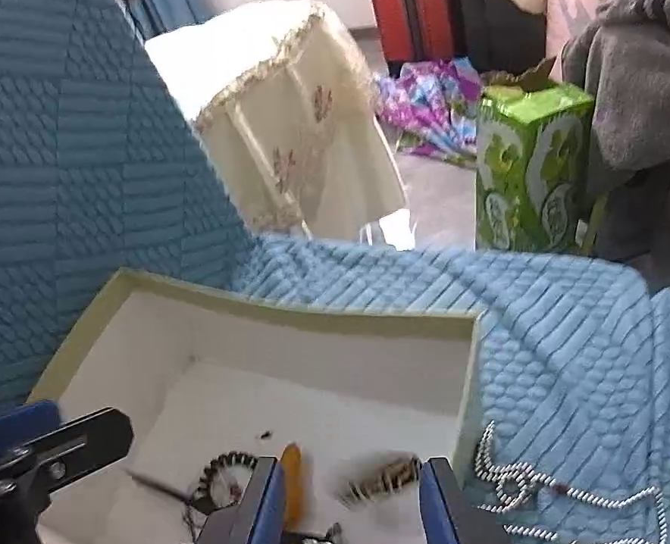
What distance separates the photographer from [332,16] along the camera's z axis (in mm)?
667

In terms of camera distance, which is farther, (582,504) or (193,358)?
(193,358)

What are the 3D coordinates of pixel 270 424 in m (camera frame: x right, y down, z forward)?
(-0.044, 0.103, 0.302)

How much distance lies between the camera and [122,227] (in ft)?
1.015

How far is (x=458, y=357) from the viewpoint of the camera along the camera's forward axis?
21.0 centimetres

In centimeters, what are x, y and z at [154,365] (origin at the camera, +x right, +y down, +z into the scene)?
(-13.5, 6.6, 32.3)

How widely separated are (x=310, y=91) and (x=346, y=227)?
249 millimetres

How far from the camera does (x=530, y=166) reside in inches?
26.24

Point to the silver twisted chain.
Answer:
(608, 501)

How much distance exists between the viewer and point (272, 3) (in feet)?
2.102

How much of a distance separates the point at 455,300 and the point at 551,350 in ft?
0.275

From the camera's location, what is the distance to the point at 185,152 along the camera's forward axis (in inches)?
14.04

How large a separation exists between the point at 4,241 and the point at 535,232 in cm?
78.0

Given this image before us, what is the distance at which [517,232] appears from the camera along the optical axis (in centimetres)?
75.5

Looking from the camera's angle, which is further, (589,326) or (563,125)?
(563,125)

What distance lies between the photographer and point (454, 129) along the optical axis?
1.153 m

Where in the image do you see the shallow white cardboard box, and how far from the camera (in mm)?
[275,316], 242 mm

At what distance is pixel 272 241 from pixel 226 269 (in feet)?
0.174

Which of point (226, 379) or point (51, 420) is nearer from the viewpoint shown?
point (51, 420)
